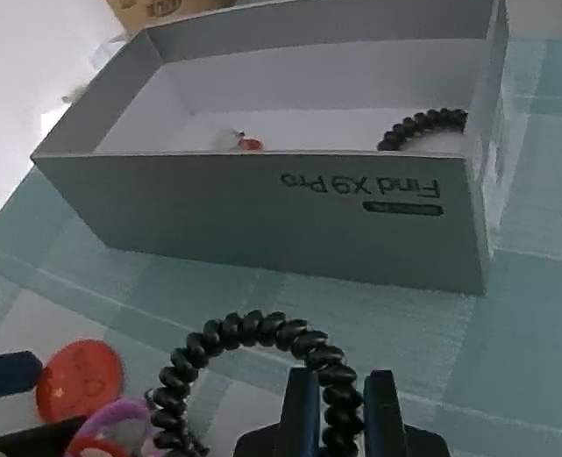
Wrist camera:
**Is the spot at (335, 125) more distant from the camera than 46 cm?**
no

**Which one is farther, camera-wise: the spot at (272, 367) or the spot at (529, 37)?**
the spot at (529, 37)

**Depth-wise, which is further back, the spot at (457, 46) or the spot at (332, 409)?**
the spot at (457, 46)

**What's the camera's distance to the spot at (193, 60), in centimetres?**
about 26.7 cm

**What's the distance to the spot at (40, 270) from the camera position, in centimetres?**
about 26.8 cm

